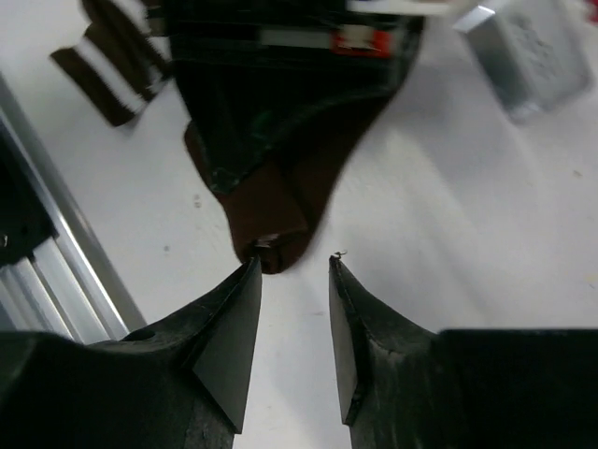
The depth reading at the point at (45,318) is 28 cm.
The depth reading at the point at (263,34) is 14 cm.
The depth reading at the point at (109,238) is 26 cm.
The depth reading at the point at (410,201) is 22 cm.
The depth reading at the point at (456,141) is 21 cm.
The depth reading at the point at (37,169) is 27 cm.
